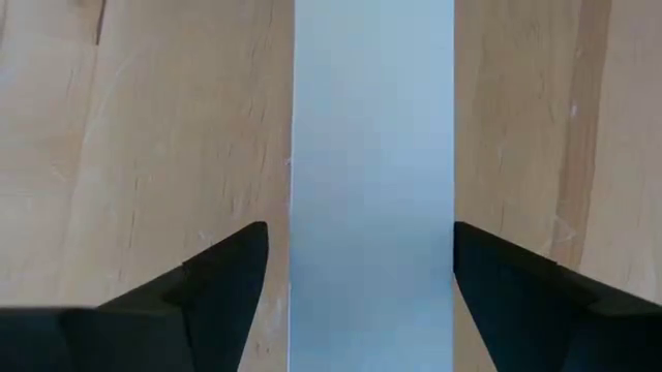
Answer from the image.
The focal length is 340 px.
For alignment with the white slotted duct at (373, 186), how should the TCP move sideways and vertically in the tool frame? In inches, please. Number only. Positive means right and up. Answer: (0.1, 0.8)
